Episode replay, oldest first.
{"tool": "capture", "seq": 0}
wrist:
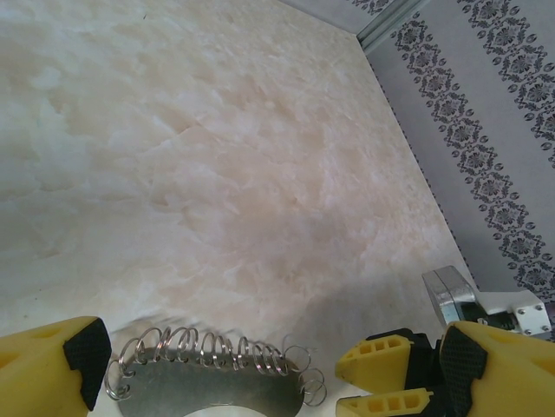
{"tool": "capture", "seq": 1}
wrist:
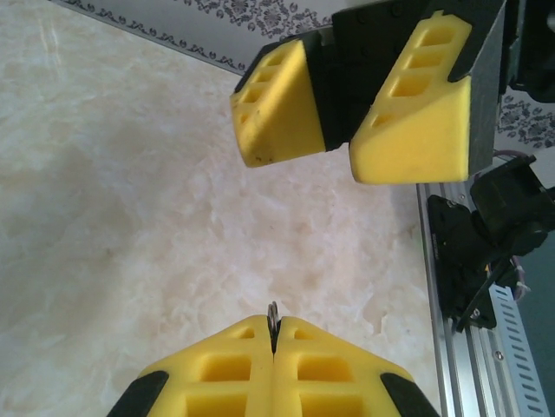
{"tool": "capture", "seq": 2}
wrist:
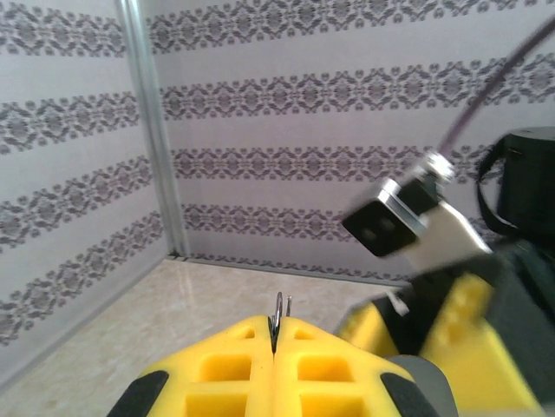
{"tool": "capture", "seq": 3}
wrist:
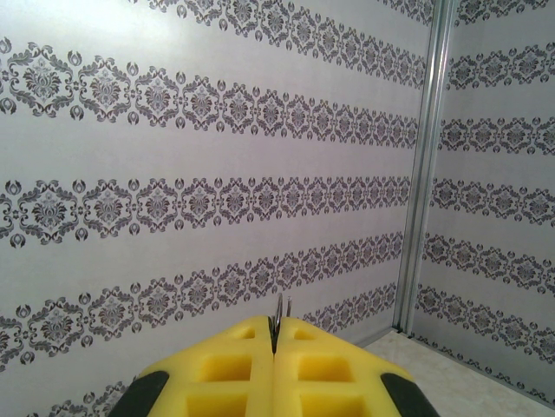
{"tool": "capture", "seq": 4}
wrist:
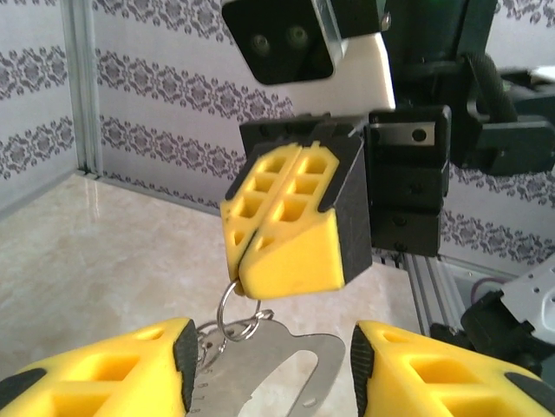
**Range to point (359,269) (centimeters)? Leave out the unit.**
14.2

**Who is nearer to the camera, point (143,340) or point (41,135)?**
point (143,340)

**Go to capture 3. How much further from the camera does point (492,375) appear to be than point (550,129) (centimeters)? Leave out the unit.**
10.9

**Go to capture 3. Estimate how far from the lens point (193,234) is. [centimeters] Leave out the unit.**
48.3

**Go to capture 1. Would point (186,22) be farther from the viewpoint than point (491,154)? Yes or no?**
Yes.

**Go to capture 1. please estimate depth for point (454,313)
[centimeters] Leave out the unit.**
39.9

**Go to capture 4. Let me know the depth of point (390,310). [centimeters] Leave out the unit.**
56.2

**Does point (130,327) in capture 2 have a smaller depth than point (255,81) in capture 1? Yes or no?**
No.

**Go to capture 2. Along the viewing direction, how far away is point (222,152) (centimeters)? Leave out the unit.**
74.0

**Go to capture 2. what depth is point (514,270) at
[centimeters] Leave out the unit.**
15.2

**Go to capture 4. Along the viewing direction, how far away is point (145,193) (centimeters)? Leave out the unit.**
72.8

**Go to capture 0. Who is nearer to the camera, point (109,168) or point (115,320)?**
point (115,320)

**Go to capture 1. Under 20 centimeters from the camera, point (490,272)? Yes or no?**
No.

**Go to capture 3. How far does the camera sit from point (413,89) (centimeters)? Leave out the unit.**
76.8

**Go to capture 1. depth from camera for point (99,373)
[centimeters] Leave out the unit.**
27.0

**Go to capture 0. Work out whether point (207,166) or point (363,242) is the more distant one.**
point (363,242)

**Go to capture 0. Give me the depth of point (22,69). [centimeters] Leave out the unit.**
24.4

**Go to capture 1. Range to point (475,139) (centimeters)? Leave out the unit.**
11.0

